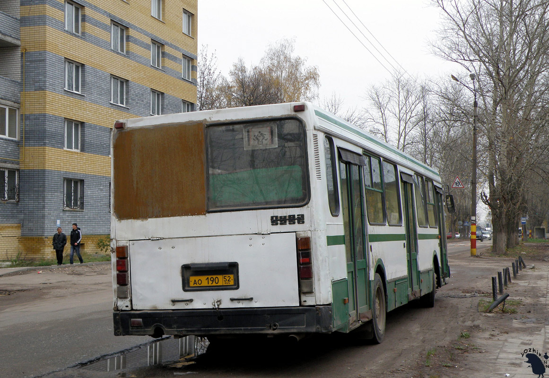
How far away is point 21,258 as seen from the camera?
88.1 feet

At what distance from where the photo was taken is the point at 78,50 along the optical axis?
28.8 metres

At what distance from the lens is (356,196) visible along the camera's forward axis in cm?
764

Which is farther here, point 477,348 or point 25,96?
point 25,96

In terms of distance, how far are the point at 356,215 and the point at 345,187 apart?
48 cm

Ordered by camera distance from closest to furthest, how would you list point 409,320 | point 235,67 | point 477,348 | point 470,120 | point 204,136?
point 204,136, point 477,348, point 409,320, point 470,120, point 235,67

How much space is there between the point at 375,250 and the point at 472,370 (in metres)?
2.05

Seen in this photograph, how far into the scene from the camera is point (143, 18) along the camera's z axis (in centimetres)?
3356

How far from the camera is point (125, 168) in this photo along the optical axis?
22.4 ft

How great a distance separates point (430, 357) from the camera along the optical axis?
727 cm

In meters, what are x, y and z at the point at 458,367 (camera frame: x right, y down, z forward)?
(1.99, 1.93, 6.82)

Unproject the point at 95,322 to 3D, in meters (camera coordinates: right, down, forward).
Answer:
(-2.94, 2.19, 10.35)

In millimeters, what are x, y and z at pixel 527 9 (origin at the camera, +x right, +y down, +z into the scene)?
(12351, -8777, 30891)

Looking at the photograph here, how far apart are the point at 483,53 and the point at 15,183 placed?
23.6m

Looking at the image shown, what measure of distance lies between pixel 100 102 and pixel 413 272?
23.0m

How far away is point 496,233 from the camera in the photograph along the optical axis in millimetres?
34094

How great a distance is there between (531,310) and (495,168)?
22399 millimetres

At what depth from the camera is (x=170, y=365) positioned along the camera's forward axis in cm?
710

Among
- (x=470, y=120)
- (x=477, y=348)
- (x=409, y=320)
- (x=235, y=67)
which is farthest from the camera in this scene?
(x=235, y=67)

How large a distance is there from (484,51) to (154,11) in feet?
58.6

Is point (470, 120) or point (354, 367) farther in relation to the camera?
point (470, 120)

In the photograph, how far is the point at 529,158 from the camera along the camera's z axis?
31938mm

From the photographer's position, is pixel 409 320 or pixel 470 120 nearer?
pixel 409 320
